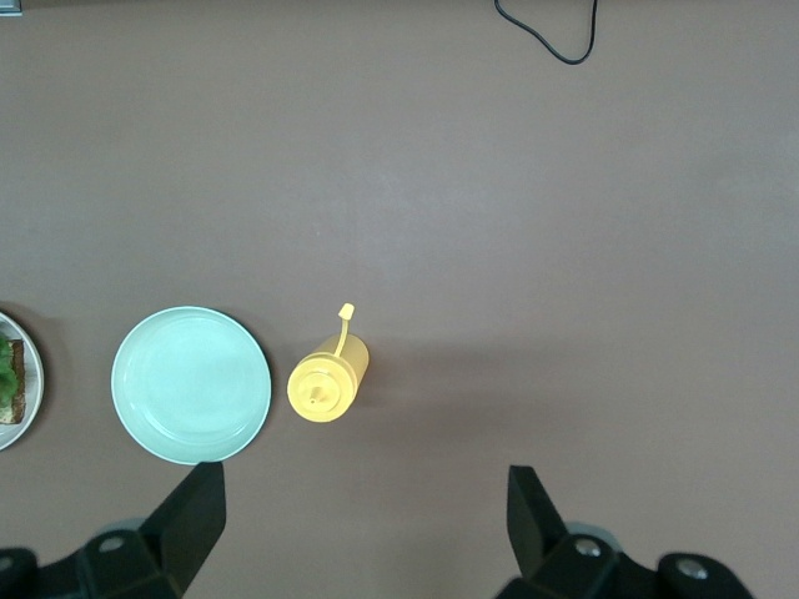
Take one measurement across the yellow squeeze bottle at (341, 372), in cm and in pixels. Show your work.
Physical size ≈ 5.3 cm
Endpoints: (314, 351), (359, 385)
Apparent size = √((359 - 314)² + (385 - 351)²) = 56 px
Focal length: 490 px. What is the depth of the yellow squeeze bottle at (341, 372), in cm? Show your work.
Depth = focal length · physical size / apparent size = 490 · 5.3 / 56 = 46.4 cm
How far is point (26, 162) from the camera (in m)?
0.598
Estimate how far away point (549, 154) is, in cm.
58.7
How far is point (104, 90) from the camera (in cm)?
59.0
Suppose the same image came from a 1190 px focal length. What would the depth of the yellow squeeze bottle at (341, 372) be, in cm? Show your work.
Depth = focal length · physical size / apparent size = 1190 · 5.3 / 56 = 112.6 cm
